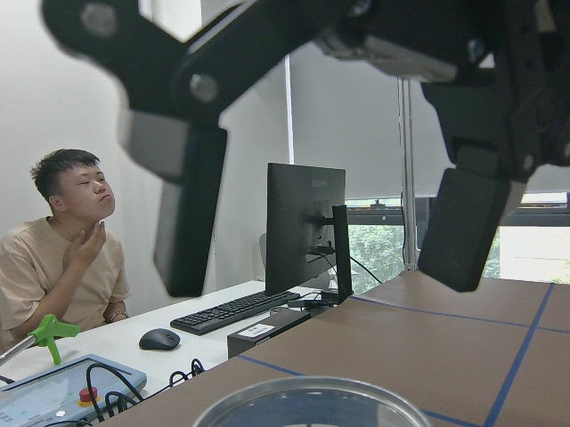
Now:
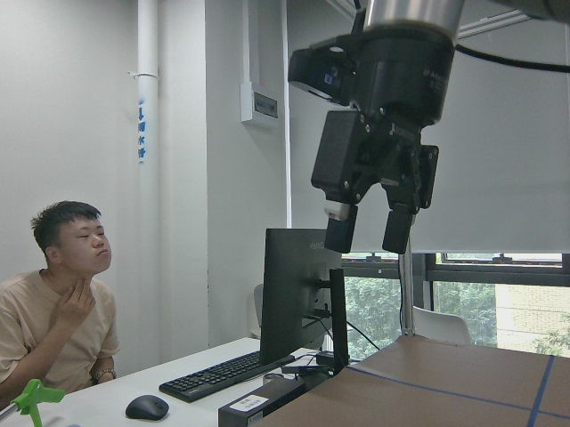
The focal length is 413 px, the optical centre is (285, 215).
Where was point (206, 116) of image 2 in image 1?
hidden
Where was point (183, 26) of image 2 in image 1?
out of view
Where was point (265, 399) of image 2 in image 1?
[272, 327]
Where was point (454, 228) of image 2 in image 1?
hidden
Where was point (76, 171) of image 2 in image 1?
[75, 123]
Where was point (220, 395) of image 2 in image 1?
[229, 328]
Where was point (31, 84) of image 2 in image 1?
[22, 33]
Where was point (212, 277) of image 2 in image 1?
[217, 226]
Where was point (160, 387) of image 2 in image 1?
[171, 323]
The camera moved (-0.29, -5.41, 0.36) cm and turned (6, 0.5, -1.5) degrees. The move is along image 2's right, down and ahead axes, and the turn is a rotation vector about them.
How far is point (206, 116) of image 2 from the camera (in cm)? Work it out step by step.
Match in image 1: hidden, so can't triangulate
Depth ≈ 233.2 cm
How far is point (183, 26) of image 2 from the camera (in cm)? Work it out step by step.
Match in image 1: out of view, so can't triangulate
Depth ≈ 244.2 cm
